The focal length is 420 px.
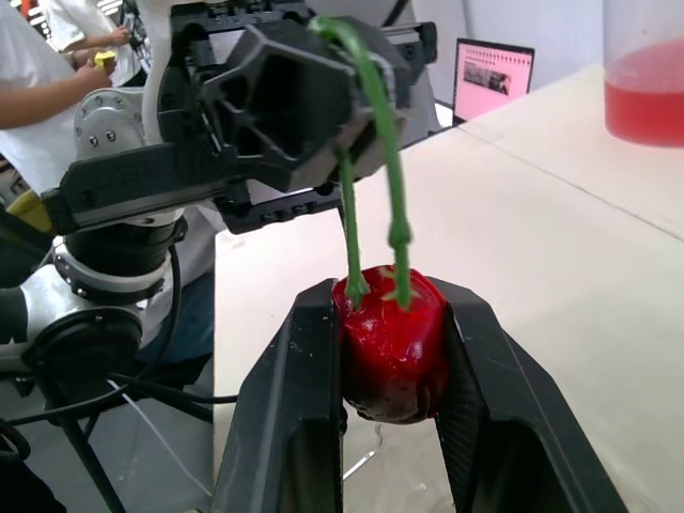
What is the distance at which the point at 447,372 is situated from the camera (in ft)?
0.236

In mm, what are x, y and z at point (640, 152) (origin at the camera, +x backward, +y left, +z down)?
(-422, -301, -109)

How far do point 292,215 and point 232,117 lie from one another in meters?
0.052

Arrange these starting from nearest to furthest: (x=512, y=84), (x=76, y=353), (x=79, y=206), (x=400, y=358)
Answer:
1. (x=400, y=358)
2. (x=79, y=206)
3. (x=76, y=353)
4. (x=512, y=84)

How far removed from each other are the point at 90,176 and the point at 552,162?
0.469 metres

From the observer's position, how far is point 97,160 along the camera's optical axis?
10.7 cm

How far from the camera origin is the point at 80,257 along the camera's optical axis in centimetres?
23.7

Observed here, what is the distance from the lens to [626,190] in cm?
38.4

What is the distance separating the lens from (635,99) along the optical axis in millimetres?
404

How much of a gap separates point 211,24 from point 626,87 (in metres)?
0.455

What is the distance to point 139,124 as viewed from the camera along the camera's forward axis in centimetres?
18.8

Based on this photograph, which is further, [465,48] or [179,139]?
[465,48]

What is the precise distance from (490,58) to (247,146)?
92.5 cm

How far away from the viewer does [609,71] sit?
0.426 metres

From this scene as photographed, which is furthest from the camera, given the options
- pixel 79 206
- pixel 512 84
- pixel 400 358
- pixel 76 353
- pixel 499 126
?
pixel 512 84

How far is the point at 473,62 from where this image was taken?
2.951 ft

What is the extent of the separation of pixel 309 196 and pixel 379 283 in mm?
53

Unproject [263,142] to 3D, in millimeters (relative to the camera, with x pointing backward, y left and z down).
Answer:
(-74, 15, -21)

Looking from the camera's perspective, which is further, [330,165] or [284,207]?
[284,207]

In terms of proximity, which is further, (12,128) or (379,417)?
(12,128)

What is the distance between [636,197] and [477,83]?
64.1cm

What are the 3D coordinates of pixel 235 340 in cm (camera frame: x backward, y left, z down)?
(-41.5, 10.9, 8.1)

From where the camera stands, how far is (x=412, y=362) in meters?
0.070
